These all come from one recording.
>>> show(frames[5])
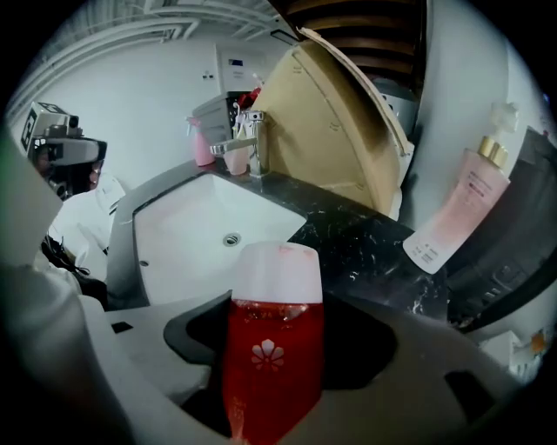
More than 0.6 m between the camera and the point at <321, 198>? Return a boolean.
false
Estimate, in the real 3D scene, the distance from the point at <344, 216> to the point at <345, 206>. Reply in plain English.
Somewhere around 0.037 m.
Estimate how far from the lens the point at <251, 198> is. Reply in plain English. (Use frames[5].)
I'd estimate 0.335 m.
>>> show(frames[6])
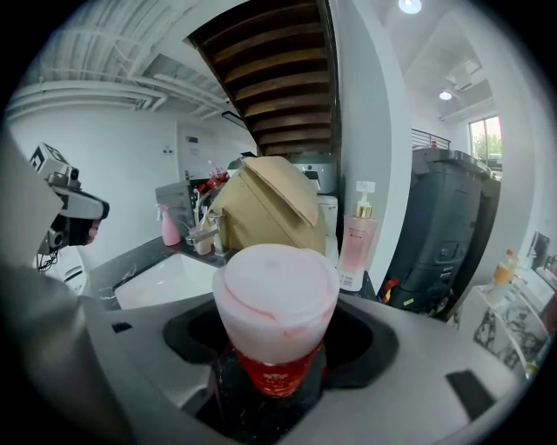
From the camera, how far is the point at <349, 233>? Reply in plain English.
Somewhere near 0.264 m.
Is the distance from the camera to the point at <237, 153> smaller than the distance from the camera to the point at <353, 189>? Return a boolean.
false
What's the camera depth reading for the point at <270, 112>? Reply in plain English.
1.455 m, roughly.
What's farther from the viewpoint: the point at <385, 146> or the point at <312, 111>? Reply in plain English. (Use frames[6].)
The point at <312, 111>.
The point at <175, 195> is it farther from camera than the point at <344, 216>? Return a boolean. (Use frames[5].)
true
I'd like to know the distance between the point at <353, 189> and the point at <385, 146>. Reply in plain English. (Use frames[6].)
It comes to 0.633 m.
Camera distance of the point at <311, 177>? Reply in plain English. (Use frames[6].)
Depth: 1.228 m.
